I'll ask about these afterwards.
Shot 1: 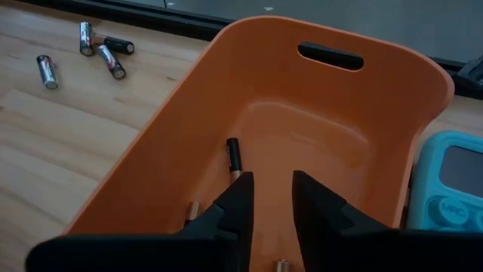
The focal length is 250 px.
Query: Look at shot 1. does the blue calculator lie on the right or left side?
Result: right
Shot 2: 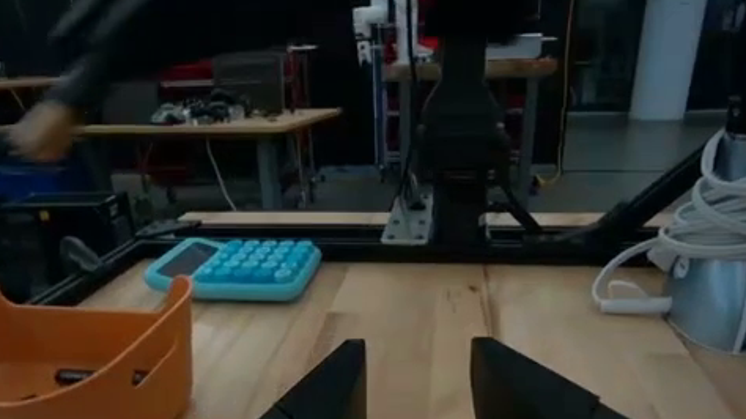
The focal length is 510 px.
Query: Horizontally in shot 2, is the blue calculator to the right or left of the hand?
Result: left
